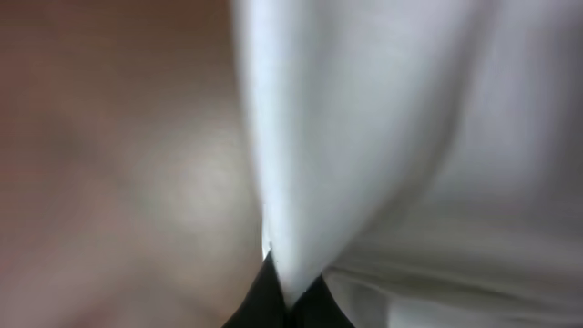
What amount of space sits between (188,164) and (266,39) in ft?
0.234

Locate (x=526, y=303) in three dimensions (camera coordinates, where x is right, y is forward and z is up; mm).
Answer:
(97, 119, -57)

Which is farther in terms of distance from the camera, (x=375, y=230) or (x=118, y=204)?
(x=118, y=204)

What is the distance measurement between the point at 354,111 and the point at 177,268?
0.404ft

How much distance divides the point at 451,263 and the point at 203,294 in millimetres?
122

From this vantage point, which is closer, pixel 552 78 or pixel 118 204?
pixel 552 78

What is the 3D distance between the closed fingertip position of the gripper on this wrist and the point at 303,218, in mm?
43

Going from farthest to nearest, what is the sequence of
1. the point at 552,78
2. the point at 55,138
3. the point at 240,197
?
1. the point at 55,138
2. the point at 240,197
3. the point at 552,78

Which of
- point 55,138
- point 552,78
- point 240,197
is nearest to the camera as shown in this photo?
point 552,78

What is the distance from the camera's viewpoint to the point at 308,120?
13.1 centimetres

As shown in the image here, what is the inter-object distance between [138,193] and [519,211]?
0.178 metres

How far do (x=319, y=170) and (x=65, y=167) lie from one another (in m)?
0.148

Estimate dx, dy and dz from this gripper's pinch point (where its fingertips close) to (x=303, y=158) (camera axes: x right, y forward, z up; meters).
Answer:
(0.007, 0.038, 0.037)

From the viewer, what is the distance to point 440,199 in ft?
0.401

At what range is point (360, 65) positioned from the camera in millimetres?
123

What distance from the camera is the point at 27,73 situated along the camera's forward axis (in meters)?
0.168

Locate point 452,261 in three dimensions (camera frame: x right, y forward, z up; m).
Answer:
(0.069, 0.125, -0.042)

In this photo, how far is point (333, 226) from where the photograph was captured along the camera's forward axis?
0.437 ft

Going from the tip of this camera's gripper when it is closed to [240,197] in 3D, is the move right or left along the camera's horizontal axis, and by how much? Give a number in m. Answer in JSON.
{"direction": "left", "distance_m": 0.024}

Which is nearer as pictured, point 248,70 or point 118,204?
point 248,70

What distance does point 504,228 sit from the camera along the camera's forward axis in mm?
118

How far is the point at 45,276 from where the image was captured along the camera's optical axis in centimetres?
18.5

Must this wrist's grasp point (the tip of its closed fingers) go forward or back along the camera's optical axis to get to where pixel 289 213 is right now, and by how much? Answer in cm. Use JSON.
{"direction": "forward", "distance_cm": 4.3}

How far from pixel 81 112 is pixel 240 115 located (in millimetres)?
95

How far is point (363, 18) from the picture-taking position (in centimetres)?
11.9

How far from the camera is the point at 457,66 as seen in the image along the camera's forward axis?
11.3 cm

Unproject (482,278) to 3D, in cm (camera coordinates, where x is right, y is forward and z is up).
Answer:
(8.1, 12.3, -4.9)
